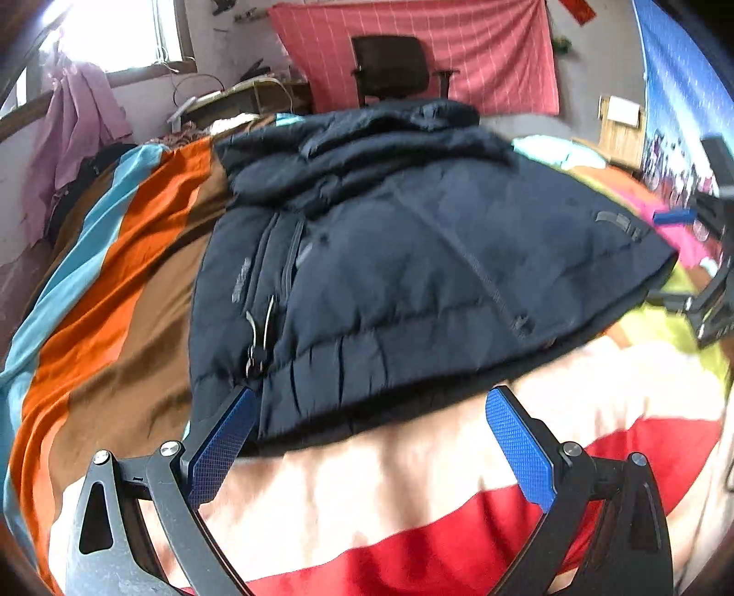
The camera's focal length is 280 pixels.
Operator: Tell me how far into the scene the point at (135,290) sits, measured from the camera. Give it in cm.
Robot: Around 27.8 centimeters.
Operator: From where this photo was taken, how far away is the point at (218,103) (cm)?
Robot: Depth: 69.0 centimeters.
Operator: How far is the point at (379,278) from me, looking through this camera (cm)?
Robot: 19.1 centimeters or so.
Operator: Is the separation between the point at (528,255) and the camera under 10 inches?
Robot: yes
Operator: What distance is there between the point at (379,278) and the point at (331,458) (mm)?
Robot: About 121 millimeters apart.
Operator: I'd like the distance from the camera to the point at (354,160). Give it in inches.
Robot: Looks like 13.6 inches.
